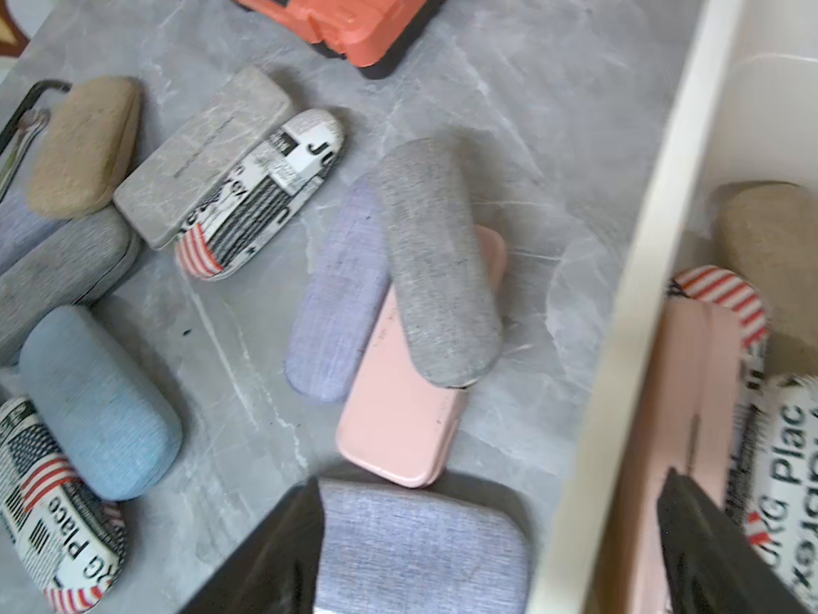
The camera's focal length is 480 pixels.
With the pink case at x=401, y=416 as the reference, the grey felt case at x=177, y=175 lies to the left in the picture.
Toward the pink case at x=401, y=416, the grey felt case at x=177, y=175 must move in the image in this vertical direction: down.
